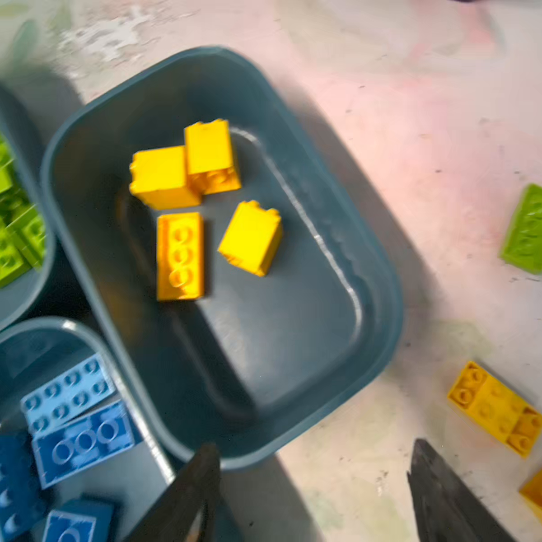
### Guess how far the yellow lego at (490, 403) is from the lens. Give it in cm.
About 21.8 cm.

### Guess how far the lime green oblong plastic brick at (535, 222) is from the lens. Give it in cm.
About 25.1 cm.

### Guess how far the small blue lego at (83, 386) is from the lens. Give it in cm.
About 22.9 cm.

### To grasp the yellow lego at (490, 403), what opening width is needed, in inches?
About 1.3 in.

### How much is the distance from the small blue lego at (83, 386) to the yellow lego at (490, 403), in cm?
About 29.8 cm.

